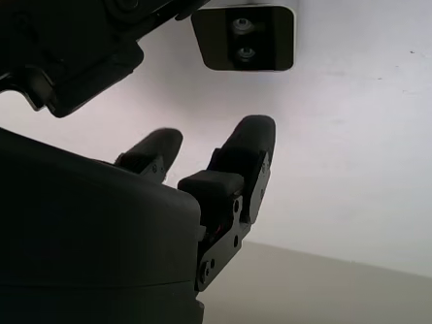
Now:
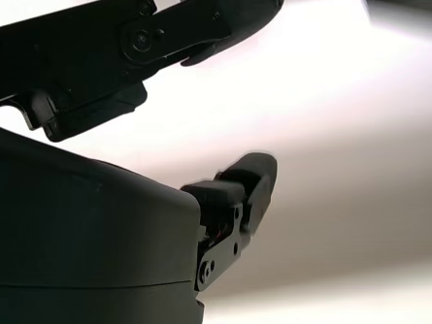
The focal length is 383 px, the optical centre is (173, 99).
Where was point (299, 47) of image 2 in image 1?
out of view
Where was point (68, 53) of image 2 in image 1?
on the gripper
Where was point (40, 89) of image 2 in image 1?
on the gripper
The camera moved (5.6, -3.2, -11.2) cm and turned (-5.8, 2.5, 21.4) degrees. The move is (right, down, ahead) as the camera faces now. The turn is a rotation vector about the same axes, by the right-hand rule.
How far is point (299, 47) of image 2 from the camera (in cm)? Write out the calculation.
In image 1: out of view, so can't triangulate
Depth ≈ 29.3 cm
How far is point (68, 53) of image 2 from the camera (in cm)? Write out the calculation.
In image 1: it moves with the camera, so can't triangulate
Depth ≈ 8.1 cm
